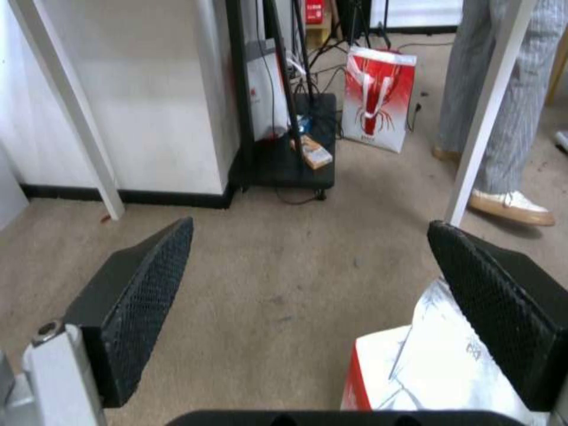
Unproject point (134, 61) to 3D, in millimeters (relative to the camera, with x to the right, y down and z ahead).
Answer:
(-461, -351, 875)

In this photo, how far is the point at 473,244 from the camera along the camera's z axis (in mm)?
97

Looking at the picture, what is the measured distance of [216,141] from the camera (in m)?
0.994

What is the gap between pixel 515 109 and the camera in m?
0.852

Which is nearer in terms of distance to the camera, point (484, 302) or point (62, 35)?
point (484, 302)

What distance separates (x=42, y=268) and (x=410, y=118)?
1.655m

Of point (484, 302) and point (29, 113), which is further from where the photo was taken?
point (29, 113)

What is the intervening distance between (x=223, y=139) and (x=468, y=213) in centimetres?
89.8

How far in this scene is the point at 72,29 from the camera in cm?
85.3

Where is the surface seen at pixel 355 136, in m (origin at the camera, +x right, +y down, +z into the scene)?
(0.336, -0.275, 1.351)

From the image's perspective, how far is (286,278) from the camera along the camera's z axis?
0.875m

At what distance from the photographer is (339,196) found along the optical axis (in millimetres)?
1117

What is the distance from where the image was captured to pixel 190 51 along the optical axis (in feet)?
2.742

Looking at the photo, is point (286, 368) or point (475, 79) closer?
point (286, 368)

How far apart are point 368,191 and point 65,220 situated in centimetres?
118.7

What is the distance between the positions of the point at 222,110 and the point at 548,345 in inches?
40.63

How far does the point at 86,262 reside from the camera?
0.965 metres

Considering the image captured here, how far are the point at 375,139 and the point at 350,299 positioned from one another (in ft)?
2.299

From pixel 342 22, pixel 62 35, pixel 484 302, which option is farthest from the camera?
pixel 342 22

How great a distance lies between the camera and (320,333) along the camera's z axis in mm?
751

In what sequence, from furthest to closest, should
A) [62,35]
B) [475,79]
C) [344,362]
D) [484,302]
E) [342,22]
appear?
[342,22] > [475,79] > [62,35] > [344,362] > [484,302]

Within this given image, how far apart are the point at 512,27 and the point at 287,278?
70.9 centimetres

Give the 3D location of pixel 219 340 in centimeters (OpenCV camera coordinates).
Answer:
(-17.2, 24.9, 75.3)
